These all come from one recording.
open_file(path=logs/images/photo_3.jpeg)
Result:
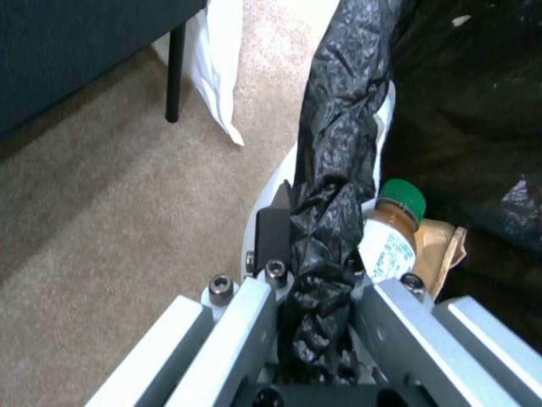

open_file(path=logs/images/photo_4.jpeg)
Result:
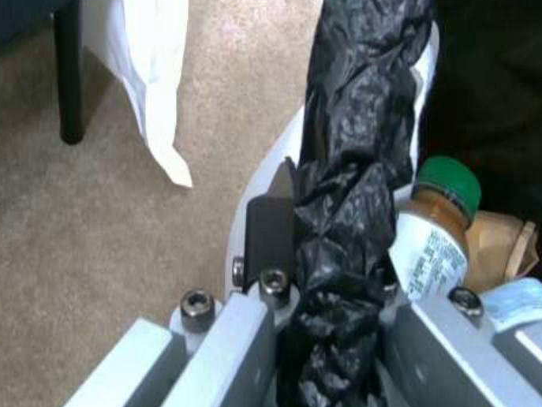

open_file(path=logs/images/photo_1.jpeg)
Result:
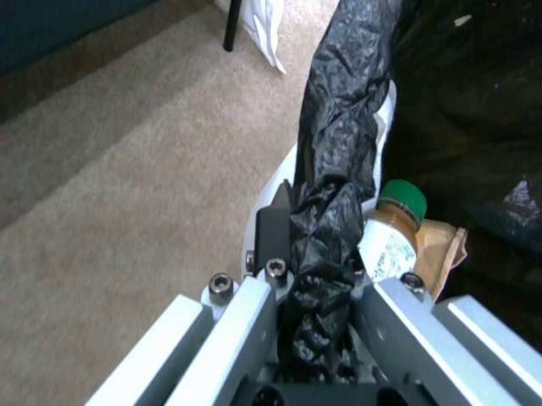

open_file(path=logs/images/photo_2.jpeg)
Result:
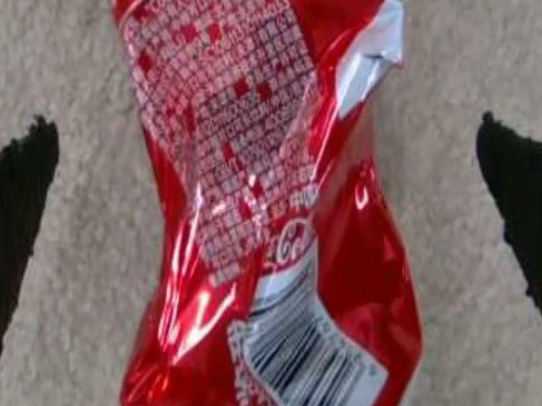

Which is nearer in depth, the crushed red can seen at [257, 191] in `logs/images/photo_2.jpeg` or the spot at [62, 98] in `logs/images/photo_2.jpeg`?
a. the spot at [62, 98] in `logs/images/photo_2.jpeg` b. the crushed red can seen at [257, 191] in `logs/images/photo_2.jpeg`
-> b
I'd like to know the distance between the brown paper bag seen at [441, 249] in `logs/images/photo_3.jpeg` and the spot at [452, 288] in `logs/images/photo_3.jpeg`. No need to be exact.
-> 3 centimeters
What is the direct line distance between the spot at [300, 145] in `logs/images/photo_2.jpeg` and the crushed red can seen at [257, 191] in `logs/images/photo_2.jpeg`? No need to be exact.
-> 1 centimeter
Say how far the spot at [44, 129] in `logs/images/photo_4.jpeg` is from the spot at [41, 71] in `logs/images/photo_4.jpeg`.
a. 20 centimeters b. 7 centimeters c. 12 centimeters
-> b
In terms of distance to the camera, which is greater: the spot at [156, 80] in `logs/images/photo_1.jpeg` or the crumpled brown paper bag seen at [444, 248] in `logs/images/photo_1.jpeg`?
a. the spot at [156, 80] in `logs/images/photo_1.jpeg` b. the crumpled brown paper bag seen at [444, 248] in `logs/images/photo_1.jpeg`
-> a
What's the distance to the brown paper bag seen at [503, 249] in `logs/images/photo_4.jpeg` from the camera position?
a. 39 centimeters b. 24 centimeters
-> b
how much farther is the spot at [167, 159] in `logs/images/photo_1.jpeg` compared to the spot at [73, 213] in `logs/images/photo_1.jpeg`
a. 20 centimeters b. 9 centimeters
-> b
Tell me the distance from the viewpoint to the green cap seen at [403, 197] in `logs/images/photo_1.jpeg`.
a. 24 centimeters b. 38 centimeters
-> a
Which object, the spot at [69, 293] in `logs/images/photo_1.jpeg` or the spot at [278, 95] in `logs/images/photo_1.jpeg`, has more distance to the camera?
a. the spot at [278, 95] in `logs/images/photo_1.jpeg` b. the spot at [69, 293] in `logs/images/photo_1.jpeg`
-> a
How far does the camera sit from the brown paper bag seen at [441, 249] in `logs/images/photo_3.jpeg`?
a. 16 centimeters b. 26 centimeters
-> b
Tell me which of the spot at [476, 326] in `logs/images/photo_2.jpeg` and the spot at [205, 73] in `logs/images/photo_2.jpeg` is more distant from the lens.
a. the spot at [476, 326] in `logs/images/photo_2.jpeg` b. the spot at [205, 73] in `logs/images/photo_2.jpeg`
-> a
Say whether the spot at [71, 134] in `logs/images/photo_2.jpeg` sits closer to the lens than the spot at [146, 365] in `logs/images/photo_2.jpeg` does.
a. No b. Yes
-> a
